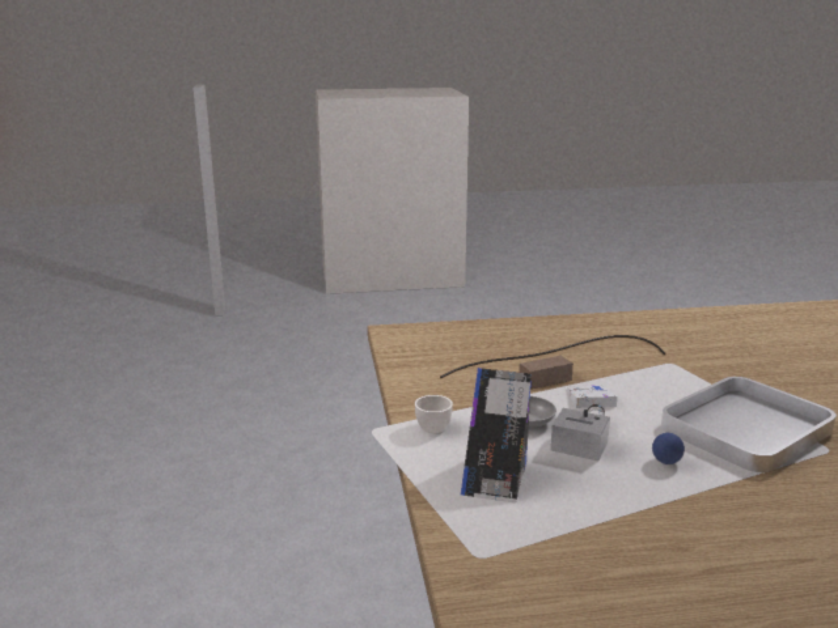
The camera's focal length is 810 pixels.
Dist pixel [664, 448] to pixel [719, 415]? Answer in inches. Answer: about 7.7 inches
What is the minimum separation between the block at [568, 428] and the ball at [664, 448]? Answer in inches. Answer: about 2.5 inches
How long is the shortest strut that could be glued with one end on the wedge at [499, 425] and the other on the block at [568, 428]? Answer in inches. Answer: about 1.9 inches
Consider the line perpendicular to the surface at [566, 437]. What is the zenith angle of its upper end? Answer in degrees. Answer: about 90 deg
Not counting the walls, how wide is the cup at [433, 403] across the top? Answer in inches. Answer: about 2.0 inches
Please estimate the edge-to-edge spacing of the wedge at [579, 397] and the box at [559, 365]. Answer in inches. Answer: about 0.5 inches
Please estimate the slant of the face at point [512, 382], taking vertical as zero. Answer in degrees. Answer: about 37 deg
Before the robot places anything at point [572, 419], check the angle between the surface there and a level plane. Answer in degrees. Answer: about 1 deg
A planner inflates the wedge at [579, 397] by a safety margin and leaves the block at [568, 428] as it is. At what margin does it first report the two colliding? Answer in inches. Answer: about 3.3 inches
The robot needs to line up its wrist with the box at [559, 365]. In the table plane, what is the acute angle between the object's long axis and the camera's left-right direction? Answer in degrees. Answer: about 24 deg
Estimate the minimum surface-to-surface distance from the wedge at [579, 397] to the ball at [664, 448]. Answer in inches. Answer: about 5.7 inches
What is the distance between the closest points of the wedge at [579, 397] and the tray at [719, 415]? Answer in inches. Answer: about 3.0 inches
